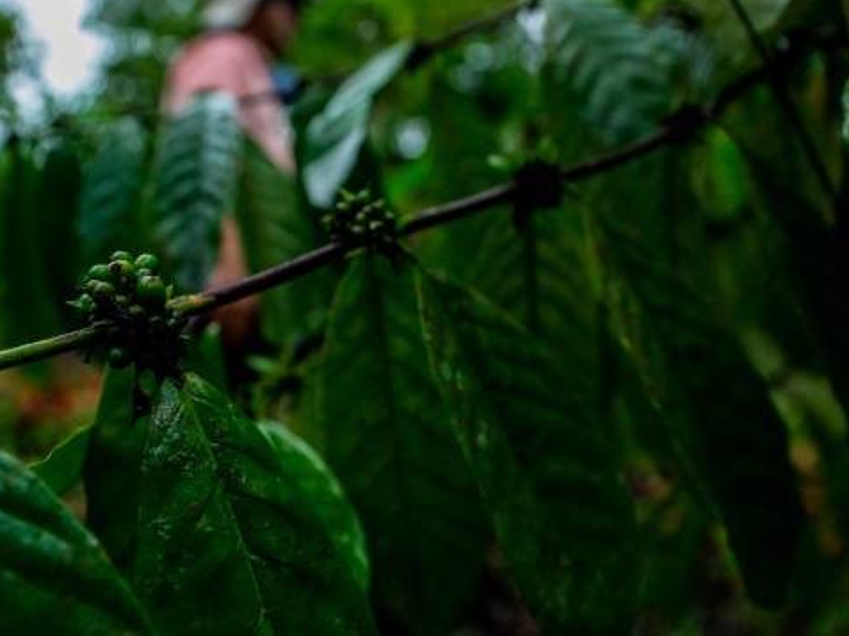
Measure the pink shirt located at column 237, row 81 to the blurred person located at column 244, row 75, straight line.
approximately 0.05 m
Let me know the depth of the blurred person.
approximately 2.32 m
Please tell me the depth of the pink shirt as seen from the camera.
approximately 2.27 m
